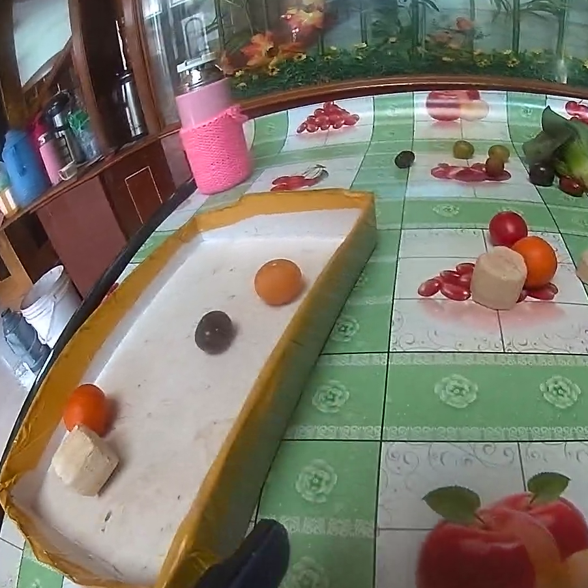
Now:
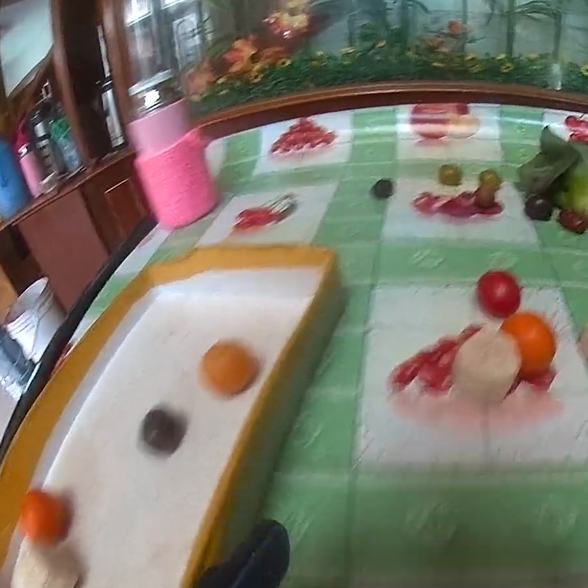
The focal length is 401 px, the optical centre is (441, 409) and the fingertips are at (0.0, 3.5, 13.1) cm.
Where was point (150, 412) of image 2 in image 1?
[206, 315]
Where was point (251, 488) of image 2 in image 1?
[297, 372]
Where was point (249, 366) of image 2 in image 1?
[296, 281]
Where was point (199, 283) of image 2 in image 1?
[244, 227]
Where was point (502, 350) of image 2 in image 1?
[511, 261]
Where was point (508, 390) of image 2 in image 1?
[517, 299]
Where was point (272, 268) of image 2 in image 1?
[315, 210]
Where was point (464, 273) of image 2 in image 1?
[478, 220]
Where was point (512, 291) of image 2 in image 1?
[519, 227]
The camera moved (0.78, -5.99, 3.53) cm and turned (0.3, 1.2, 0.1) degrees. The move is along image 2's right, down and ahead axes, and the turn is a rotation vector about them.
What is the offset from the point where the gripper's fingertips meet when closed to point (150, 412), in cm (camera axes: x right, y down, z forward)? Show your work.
In image 1: (206, 315)
Lens distortion: too large to triangulate
Depth ≈ 18.3 cm
Right of the camera ≈ -16.5 cm
Down from the camera ≈ 0.1 cm
From the fingertips = (right, down, depth) - fingertips = (-16.5, 0.1, 18.3) - (0.0, 3.5, 13.1) = (-16.5, -3.4, 5.2) cm
Between the fingers? no
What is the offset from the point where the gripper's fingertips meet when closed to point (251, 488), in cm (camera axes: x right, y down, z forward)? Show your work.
In image 1: (297, 372)
Lens distortion: too large to triangulate
Depth ≈ 15.9 cm
Right of the camera ≈ -8.3 cm
Down from the camera ≈ 3.4 cm
From the fingertips = (right, down, depth) - fingertips = (-8.3, 3.4, 15.9) - (0.0, 3.5, 13.1) = (-8.3, -0.1, 2.8) cm
Between the fingers? no
